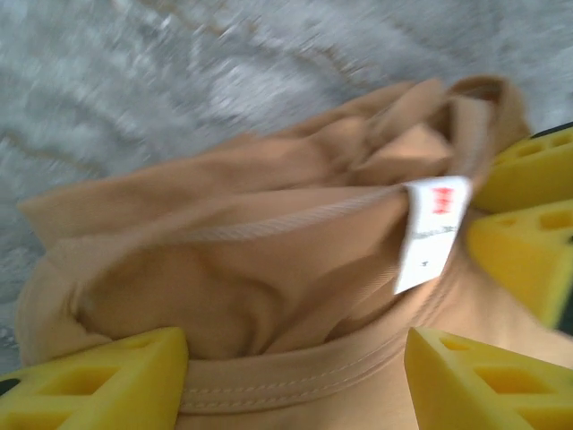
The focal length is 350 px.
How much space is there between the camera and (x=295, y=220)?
9.4 cm

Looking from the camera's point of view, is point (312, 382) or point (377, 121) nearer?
point (312, 382)

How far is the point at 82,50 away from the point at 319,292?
0.102 m

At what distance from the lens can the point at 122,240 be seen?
0.087 m

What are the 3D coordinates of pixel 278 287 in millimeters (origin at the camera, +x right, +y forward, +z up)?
(-3, 98, -20)

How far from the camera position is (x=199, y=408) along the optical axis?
0.093 m

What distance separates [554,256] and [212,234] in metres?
0.097

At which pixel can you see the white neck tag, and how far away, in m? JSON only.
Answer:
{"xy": [431, 235], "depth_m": 0.105}

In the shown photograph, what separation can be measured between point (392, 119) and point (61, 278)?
12.5 cm

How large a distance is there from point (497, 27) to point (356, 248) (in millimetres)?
224

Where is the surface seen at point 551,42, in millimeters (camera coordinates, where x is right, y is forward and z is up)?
(204, 273, 136)

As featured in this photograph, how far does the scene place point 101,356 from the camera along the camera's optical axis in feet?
0.243

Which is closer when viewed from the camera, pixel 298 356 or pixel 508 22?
pixel 298 356

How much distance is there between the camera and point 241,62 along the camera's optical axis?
13.3 centimetres

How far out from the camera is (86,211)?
9.3 centimetres

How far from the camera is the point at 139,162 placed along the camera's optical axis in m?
0.112

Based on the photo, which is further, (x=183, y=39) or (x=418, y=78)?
(x=418, y=78)

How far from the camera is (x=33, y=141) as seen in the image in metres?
0.098
